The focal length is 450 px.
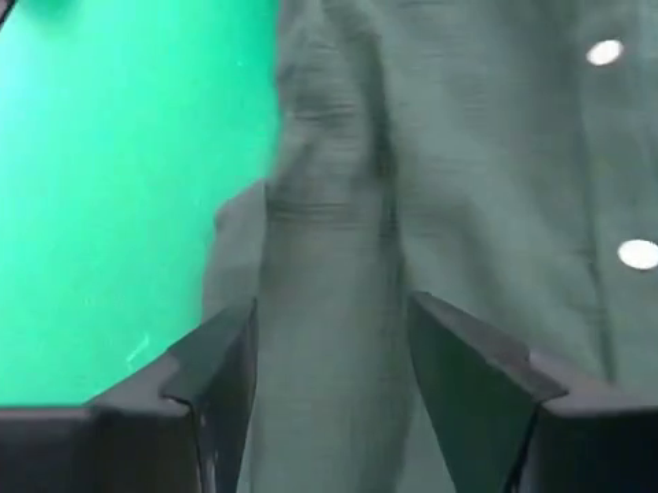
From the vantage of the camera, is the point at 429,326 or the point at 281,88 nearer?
the point at 429,326

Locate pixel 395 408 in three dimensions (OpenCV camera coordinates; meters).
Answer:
(0.040, 0.099, 0.276)

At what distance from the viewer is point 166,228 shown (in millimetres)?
272

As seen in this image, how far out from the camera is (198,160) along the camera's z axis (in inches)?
11.26

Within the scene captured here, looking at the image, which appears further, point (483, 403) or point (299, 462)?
point (299, 462)

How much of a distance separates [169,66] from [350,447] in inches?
10.83

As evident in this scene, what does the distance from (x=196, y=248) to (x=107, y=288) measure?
0.191ft

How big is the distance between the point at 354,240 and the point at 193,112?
0.138m

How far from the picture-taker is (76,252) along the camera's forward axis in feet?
0.844

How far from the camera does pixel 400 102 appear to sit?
30.4 cm

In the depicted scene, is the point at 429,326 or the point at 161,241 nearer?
the point at 429,326

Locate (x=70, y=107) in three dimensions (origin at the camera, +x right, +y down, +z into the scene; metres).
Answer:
(-0.170, -0.092, 0.276)

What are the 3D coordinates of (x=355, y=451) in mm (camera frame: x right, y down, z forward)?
(15, 123, 267)

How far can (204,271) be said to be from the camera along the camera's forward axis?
0.271 meters

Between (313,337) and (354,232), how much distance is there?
0.243 feet

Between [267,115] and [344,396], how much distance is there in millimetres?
192

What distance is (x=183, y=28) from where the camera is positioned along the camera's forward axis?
0.999 ft

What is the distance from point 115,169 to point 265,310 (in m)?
0.132

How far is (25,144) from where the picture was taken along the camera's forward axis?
0.867 feet

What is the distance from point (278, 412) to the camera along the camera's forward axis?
26.3 cm

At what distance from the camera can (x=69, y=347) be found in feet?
0.805
